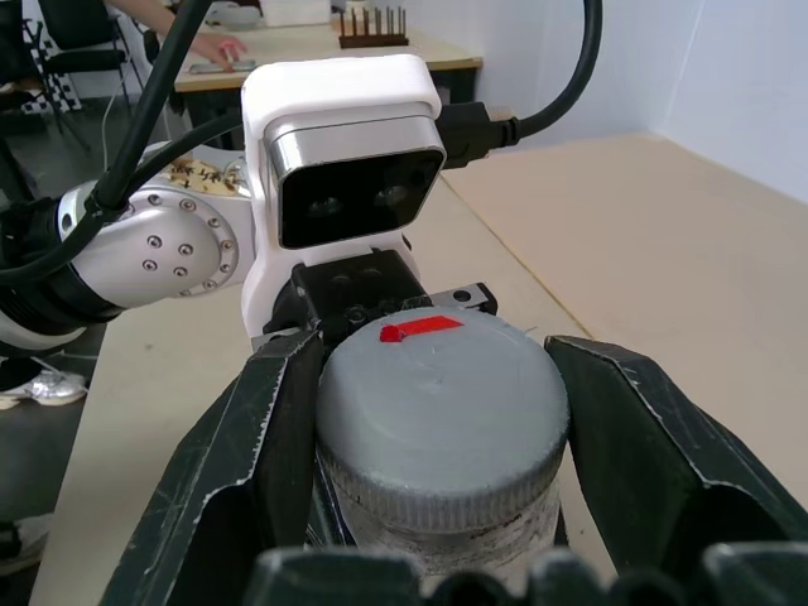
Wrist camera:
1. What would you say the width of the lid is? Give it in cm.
~4.4 cm
